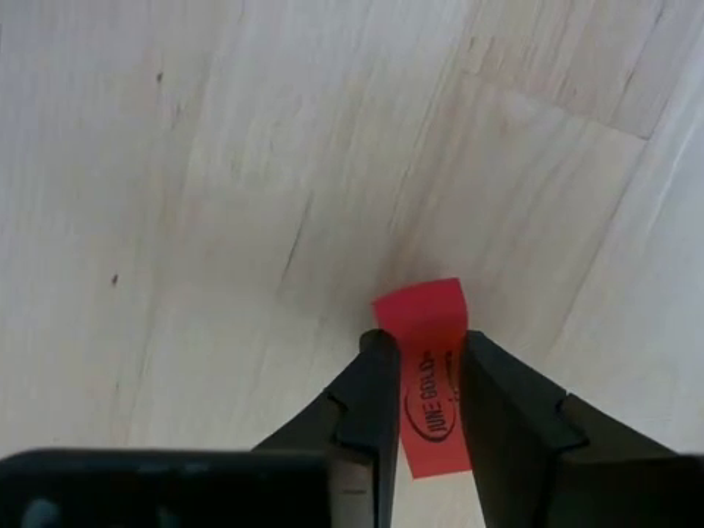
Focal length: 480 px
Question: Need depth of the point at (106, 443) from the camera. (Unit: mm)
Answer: Approximately 127 mm.

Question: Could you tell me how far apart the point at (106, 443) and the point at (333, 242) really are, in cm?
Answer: I get 8.2 cm.

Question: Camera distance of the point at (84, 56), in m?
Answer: About 0.103 m.

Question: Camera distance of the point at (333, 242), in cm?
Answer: The point at (333, 242) sits about 11.3 cm away.

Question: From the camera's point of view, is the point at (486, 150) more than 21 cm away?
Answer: no

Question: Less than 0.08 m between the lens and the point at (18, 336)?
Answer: no

